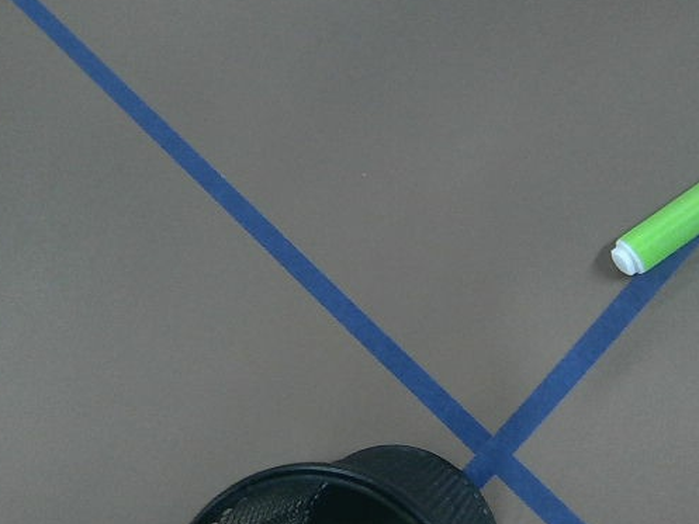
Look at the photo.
Which is the more distant of the spot at pixel (582, 523) and the spot at pixel (267, 382)? -> Probably the spot at pixel (267, 382).
Which is the more distant of the spot at pixel (587, 281) and the spot at pixel (262, 190)? -> Probably the spot at pixel (262, 190).
Need depth of the spot at pixel (588, 136) from the camera. -> Somewhere near 0.261 m.
